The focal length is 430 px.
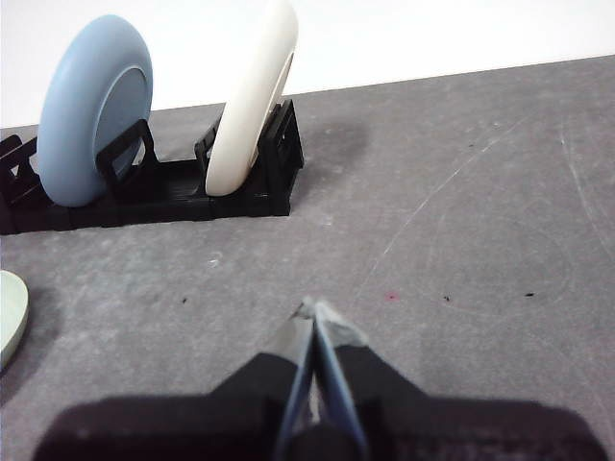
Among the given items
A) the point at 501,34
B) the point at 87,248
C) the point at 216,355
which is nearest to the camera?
the point at 216,355

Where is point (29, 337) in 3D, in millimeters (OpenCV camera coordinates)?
(-216, 82, 328)

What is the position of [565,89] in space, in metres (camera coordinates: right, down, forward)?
(0.332, -0.185, 0.577)

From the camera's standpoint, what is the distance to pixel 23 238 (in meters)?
0.461

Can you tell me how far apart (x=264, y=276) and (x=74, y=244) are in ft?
0.718

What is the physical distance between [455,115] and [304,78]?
0.978 ft

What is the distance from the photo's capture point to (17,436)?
25.5 centimetres

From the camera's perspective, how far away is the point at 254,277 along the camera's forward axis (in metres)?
0.349

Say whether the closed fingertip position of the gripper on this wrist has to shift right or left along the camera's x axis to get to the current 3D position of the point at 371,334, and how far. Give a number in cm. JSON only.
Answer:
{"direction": "right", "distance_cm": 3.6}

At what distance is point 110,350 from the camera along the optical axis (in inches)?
12.00

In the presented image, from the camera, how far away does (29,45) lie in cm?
78.4

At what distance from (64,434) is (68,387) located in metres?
0.276

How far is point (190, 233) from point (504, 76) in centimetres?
52.7

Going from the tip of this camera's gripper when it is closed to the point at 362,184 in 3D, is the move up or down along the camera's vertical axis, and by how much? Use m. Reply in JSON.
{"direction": "up", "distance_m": 0.072}

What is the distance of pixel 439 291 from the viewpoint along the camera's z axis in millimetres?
303

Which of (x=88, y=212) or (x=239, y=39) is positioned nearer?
(x=88, y=212)

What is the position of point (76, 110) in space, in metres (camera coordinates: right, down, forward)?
(-0.200, -0.099, 0.365)

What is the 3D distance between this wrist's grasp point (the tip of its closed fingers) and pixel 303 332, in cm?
2.7

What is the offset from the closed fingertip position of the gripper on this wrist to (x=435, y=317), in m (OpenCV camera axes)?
(0.079, 0.032, 0.150)

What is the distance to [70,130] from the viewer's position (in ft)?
1.209

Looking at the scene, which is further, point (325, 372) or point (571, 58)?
point (571, 58)

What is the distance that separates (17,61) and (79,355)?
74.6 cm

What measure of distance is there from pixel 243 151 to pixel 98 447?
32.4 centimetres

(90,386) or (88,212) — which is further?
(88,212)

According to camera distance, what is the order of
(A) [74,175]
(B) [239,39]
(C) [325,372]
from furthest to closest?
(B) [239,39]
(A) [74,175]
(C) [325,372]

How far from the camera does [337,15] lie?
0.694 m

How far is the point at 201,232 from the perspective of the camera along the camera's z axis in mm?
417
